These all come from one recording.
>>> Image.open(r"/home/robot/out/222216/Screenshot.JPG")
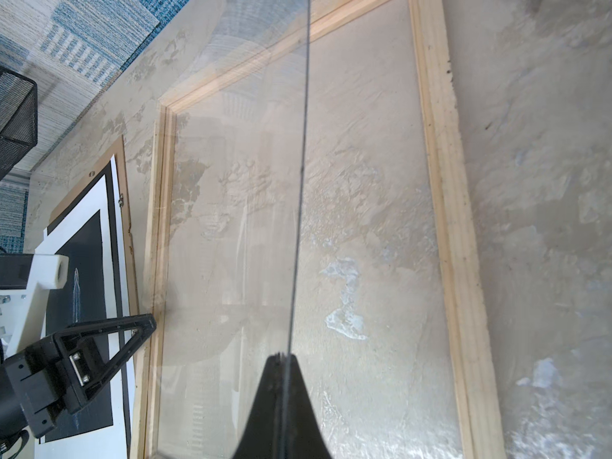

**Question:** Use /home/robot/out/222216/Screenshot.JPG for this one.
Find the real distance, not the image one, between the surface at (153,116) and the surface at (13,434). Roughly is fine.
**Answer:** 0.37 m

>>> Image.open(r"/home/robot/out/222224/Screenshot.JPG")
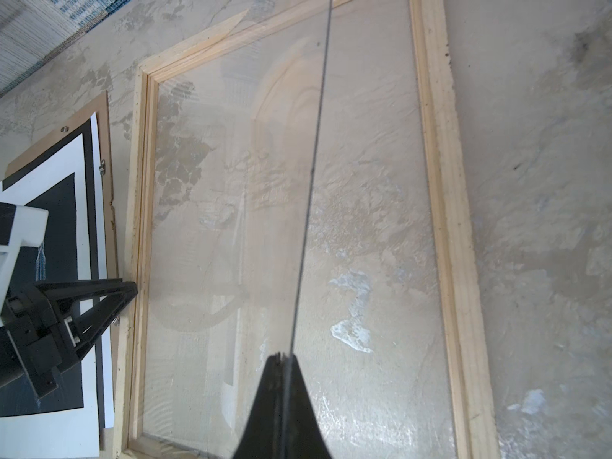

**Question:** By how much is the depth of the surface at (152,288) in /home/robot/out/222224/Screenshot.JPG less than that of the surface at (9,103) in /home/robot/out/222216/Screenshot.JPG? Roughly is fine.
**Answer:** 0.15 m

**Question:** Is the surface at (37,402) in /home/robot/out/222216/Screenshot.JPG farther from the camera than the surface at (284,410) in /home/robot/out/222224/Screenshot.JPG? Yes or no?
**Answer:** Yes

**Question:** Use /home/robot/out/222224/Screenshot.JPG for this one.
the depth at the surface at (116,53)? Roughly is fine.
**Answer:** 0.36 m

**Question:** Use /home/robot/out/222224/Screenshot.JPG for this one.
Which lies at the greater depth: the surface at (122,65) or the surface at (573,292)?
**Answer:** The surface at (122,65)

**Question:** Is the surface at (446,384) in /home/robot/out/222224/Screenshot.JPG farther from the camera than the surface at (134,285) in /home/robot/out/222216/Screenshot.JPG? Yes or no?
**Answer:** No

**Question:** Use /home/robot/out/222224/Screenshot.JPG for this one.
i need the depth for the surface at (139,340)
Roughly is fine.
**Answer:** 0.28 m

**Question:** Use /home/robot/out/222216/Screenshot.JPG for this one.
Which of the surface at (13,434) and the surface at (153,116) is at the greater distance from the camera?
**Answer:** The surface at (153,116)

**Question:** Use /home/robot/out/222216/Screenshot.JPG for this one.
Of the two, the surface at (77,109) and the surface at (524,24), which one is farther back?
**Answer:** The surface at (77,109)

